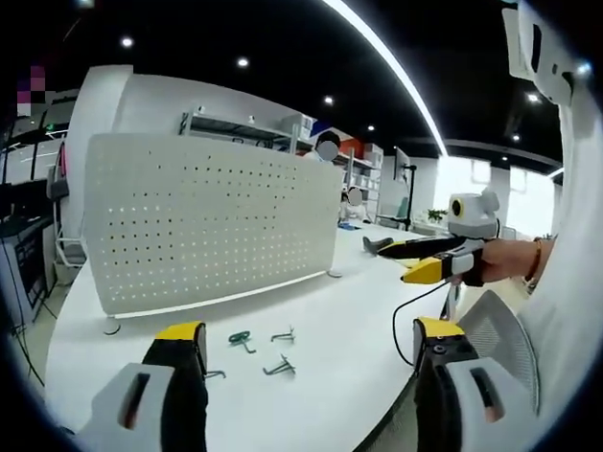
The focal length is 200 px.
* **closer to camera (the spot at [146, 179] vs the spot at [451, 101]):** The spot at [146, 179].
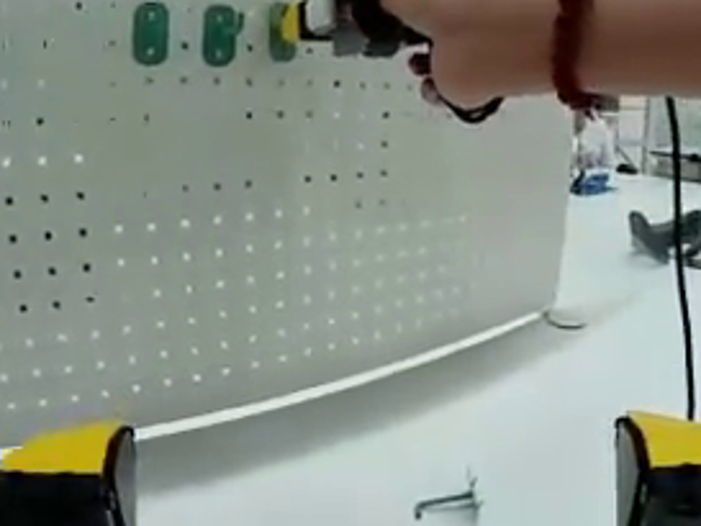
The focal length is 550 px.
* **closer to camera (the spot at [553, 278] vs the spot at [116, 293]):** The spot at [116, 293].
